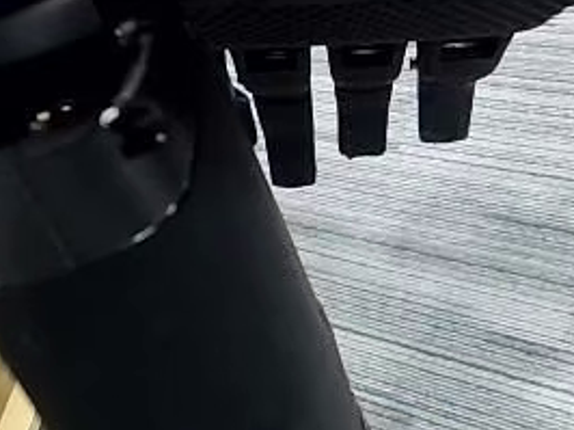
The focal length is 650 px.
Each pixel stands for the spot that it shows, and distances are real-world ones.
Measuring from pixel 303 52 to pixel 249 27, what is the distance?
0.130 ft

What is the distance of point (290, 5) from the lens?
60mm

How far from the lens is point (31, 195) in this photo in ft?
0.179

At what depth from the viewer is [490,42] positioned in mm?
96

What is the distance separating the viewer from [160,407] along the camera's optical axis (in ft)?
0.218

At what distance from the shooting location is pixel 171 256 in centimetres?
6.1

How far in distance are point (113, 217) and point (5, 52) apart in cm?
1.9

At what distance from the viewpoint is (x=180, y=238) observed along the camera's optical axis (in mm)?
60

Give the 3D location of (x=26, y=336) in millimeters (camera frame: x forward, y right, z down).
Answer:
(62, -25, 11)

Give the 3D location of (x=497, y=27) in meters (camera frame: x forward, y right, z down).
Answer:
(0.072, 0.023, -0.021)

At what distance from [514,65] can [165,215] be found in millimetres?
672

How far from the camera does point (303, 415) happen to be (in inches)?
2.97

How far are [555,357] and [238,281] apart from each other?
56.5 cm

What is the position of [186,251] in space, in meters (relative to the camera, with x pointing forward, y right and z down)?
(0.061, -0.009, 0.003)

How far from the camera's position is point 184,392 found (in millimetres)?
67

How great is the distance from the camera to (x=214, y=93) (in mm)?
64
